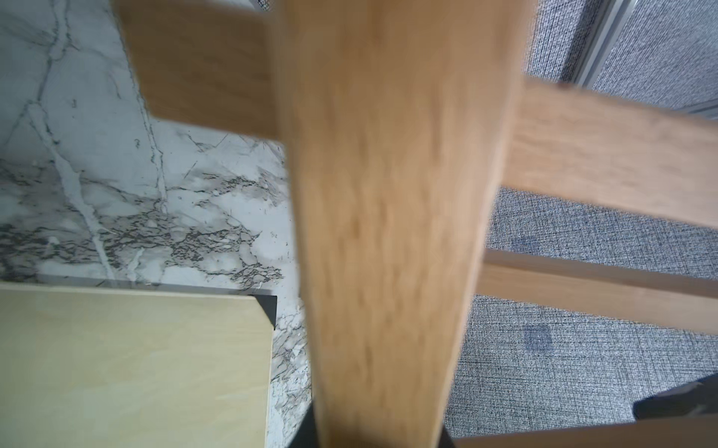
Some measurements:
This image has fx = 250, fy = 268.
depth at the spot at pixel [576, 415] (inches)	25
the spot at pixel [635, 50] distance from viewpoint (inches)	19
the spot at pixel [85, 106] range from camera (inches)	6
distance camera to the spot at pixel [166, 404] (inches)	7
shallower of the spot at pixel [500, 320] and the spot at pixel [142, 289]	spot at pixel [142, 289]
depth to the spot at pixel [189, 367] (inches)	8
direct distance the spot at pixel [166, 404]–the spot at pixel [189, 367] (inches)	1
